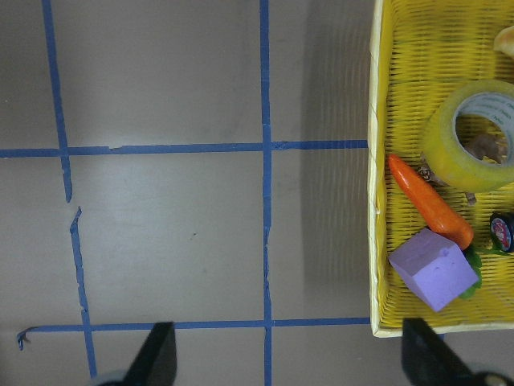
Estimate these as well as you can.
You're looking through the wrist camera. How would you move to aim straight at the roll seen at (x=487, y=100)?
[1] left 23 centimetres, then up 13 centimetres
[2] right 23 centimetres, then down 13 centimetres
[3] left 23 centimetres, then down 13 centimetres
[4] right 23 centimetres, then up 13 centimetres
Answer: 4
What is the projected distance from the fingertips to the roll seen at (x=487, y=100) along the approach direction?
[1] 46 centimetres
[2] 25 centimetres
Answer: 2
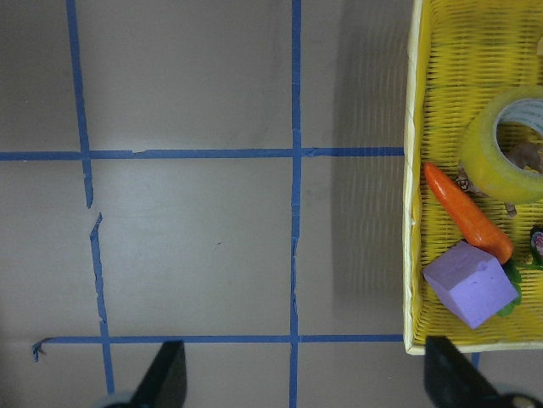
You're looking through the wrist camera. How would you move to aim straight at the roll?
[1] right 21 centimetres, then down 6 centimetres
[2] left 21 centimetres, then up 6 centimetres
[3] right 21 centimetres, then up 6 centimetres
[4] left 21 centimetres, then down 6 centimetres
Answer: 3
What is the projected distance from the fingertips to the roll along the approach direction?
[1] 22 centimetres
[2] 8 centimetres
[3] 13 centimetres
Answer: 1
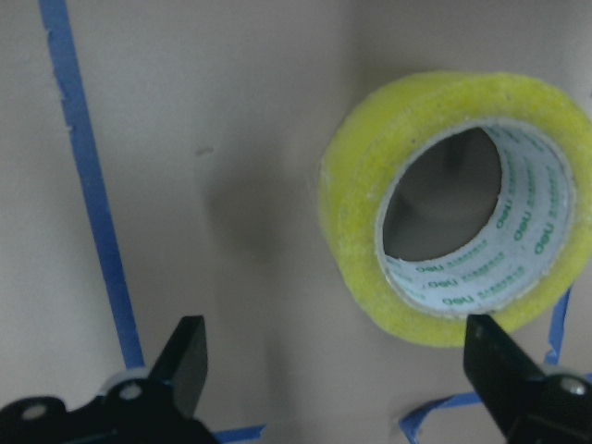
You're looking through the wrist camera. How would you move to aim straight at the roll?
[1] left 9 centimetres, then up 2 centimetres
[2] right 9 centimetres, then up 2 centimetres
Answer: 2
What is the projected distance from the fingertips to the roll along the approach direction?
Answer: 4 centimetres
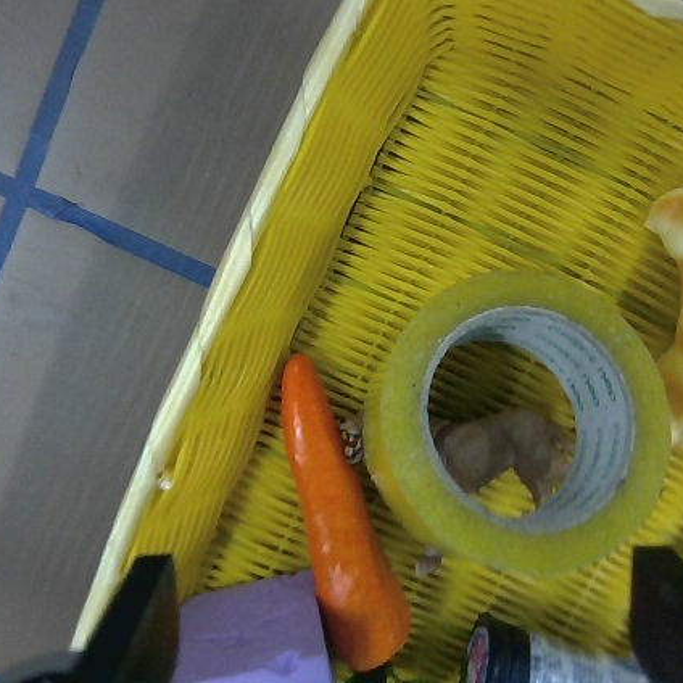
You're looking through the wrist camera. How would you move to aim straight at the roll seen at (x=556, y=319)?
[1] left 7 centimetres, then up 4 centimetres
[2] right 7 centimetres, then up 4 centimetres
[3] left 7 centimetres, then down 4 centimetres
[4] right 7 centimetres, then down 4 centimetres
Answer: 2
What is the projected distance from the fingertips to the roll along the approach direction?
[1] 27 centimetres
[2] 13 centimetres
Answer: 2
